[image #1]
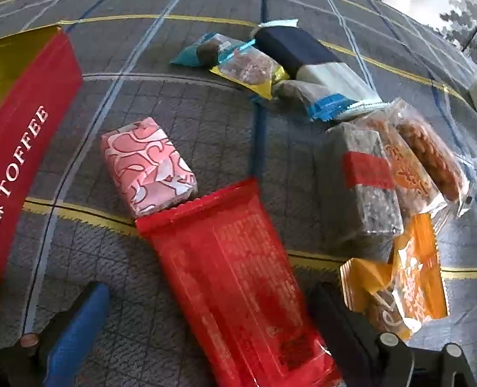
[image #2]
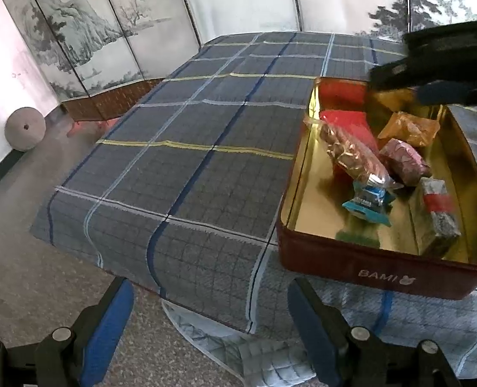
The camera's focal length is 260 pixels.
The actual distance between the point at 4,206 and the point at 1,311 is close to 107.9 cm.
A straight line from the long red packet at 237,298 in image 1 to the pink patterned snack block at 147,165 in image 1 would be 6.9 cm long.
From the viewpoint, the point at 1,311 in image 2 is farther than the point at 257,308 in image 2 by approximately 68.1 cm.
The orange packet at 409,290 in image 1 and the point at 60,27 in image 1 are 26.0 cm apart.
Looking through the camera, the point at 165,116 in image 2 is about 40.2 cm away.
